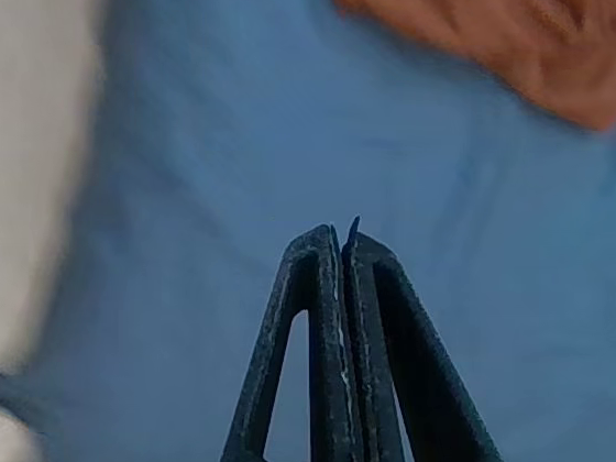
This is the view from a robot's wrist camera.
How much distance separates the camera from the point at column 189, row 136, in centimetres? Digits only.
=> 47.6
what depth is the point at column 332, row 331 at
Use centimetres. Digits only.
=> 10.0
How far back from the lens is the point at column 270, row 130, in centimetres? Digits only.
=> 49.0
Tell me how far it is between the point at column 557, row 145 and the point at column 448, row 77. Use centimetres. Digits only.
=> 10.2
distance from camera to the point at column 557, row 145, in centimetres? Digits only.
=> 55.8
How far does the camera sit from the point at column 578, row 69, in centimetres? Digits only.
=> 53.6
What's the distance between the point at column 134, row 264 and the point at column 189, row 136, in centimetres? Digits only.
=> 9.2
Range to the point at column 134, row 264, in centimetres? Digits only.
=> 45.5
